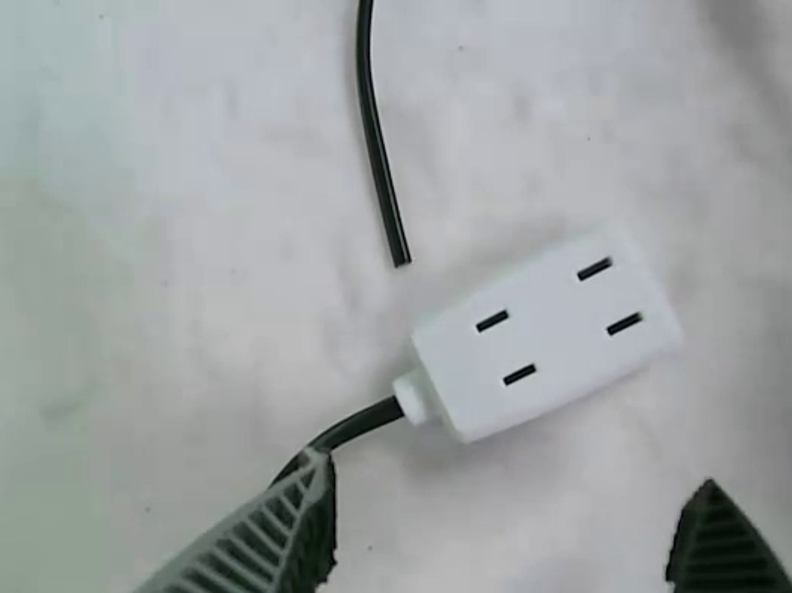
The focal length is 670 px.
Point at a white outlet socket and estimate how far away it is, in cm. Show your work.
Position in the image: (539, 337)
Edges: (398, 403), (655, 278)
Apparent size = √((655 − 398)² + (403 − 278)²) = 286 px
True size ≈ 5.6 cm
Distance from the camera = focal length × true size / apparent size = 670 × 5.6 / 286 = 13.1 cm
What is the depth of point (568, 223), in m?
0.147
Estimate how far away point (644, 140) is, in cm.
14.5
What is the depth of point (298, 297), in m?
0.158
